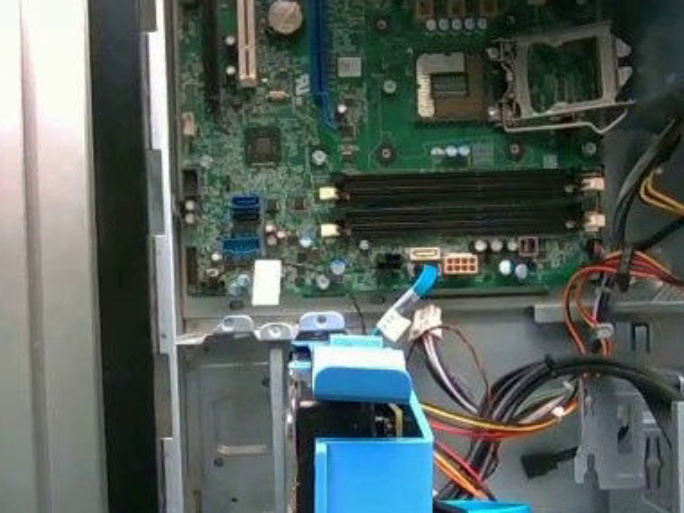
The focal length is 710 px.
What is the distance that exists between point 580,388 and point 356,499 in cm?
29.2

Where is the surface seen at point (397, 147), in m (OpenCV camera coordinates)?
(0.032, -0.063, 0.426)

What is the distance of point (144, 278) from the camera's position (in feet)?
0.845

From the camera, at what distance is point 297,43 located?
16.88 inches

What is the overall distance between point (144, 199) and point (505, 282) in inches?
9.34

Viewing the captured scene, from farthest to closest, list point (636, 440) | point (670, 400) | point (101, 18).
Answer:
point (636, 440), point (670, 400), point (101, 18)

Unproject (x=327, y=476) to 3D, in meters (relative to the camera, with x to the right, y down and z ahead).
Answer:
(-0.002, 0.037, 0.116)

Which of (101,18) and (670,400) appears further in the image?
(670,400)

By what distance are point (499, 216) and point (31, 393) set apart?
0.996ft

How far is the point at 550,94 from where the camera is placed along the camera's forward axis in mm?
430

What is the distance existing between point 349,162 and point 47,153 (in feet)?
0.610

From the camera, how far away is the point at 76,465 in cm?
42.2

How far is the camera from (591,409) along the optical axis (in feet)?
1.237

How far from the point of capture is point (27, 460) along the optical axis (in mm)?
421

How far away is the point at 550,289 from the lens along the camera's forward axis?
0.435m

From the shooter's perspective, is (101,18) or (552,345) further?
(552,345)

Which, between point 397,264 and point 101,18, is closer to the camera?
point 101,18

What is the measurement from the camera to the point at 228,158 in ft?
1.382

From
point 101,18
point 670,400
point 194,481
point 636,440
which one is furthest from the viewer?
point 194,481

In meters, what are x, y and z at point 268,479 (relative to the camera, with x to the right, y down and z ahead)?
(-0.045, 0.136, 0.421)

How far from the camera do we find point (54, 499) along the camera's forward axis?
1.377ft

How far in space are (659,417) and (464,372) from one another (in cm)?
12.4
